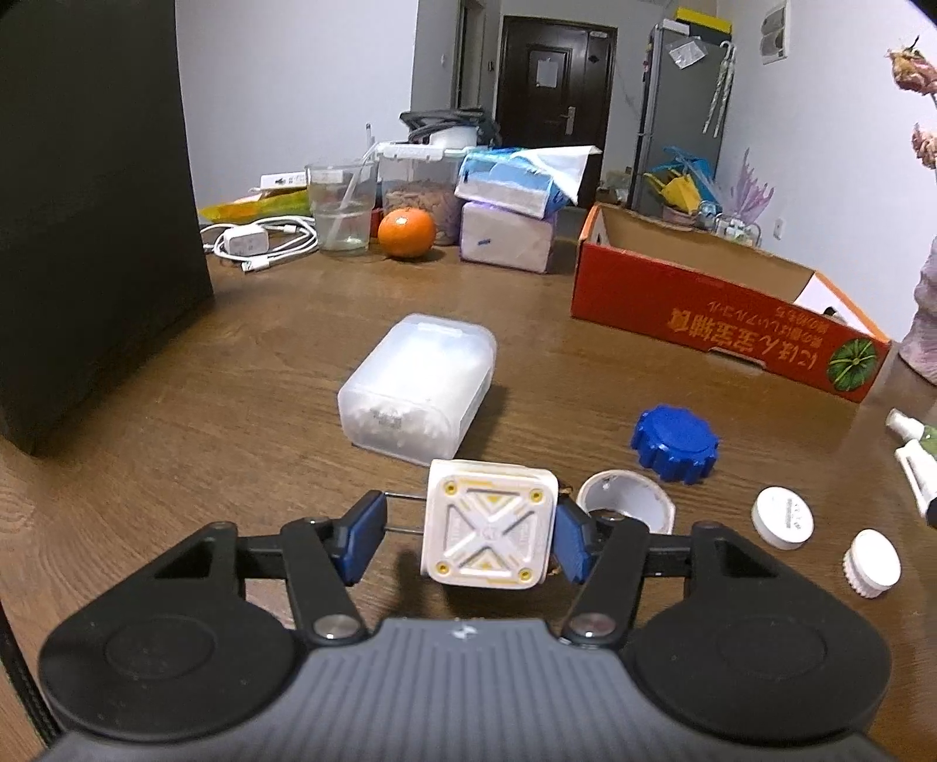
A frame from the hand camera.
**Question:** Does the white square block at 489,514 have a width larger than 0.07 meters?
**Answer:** no

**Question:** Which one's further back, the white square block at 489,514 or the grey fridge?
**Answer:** grey fridge

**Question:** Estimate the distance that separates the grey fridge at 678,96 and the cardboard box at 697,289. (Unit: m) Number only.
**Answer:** 2.814

